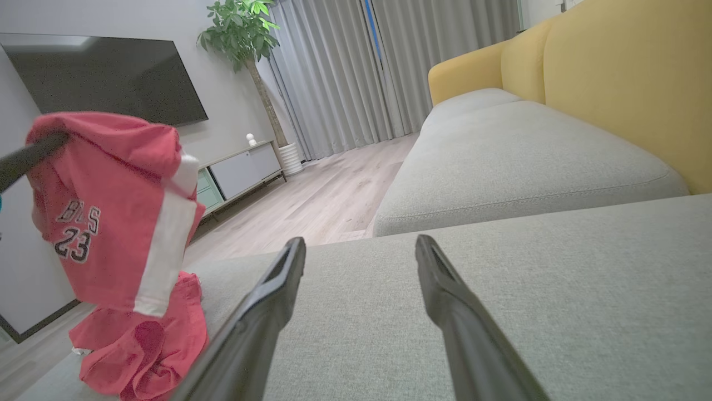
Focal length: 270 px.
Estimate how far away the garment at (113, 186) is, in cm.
29.1
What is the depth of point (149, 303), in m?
0.27
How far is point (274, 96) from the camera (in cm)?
370.0
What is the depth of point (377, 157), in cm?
280.5
